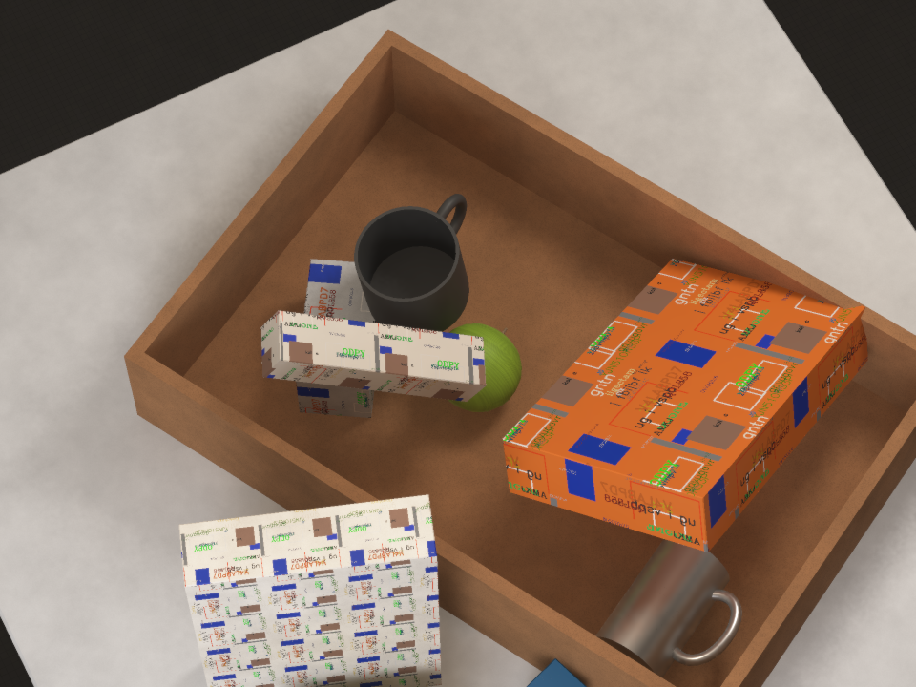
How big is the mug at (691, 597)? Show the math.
Physical size ≈ 11.5 cm
Edges: (644, 665), (718, 560)
Size in the image = sqrt((718 - 644)^2 + (665 - 560)^2) = 128 px
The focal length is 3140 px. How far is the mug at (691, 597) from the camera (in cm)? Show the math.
Depth = focal length * physical size / size in the image = 3140 * 11.5 / 128 = 282.1 cm
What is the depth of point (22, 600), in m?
2.74
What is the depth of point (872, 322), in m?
2.72
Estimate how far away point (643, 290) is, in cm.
278.3
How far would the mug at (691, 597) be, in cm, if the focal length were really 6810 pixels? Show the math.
Depth = focal length * physical size / size in the image = 6810 * 11.5 / 128 = 611.8 cm
